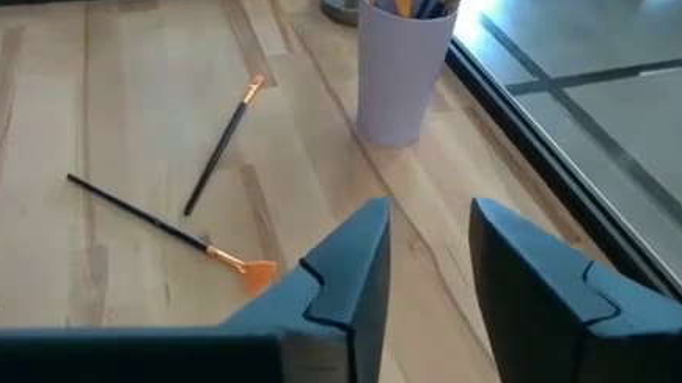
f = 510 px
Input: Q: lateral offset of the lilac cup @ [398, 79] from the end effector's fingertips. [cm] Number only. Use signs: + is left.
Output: 0.6
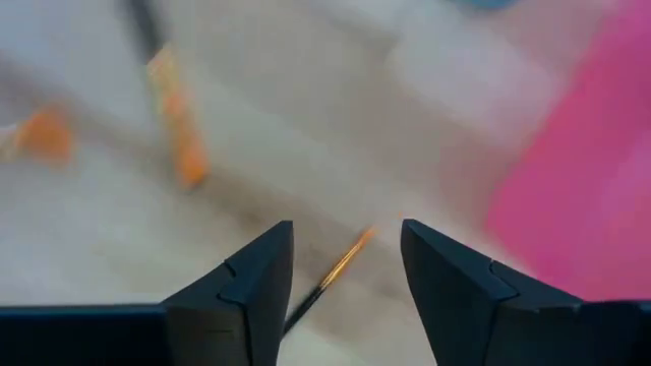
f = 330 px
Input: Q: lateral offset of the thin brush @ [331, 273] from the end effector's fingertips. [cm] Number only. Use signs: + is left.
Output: 0.7
